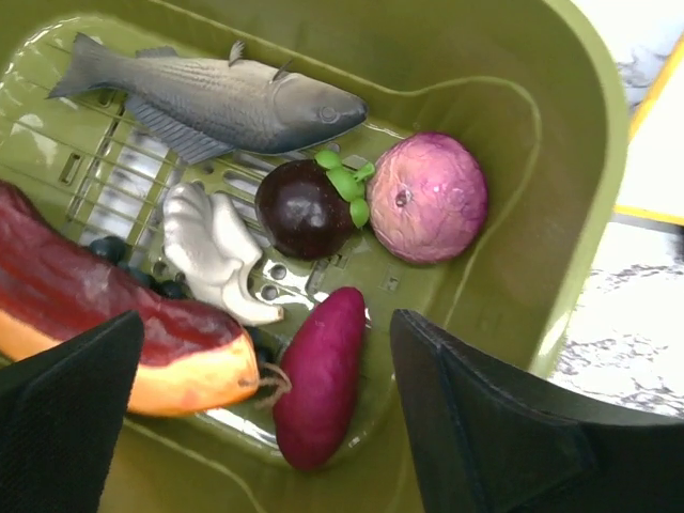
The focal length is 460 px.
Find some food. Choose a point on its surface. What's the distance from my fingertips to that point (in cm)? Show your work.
Where the fingertips would meet: at (265, 320), depth ≈ 14.9 cm
Food: at (426, 197), depth ≈ 25.6 cm
Forward = object depth − fingertip depth = 25.6 − 14.9 = 10.7 cm
Right of the fingertips ≈ 8.4 cm
Down from the fingertips ≈ -5.5 cm
Straight-line distance = √(forward² + right² + down²) = √(10.7² + 8.4² + (-5.5)²) = 14.7 cm
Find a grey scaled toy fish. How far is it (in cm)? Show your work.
Position in the image: (219, 106)
Edge pixels: (183, 158), (237, 41)
Size in the image = √((237 − 183)² + (158 − 41)²) = 129 px
Actual size ≈ 8.4 cm
Depth = focal length × actual size ÷ size in the image = 460 × 8.4 ÷ 129 = 30.0 cm
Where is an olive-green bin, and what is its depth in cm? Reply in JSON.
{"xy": [490, 72], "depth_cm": 22.5}
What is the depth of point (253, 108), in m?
0.29
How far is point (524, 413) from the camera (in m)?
0.07
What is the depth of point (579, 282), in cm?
16.6
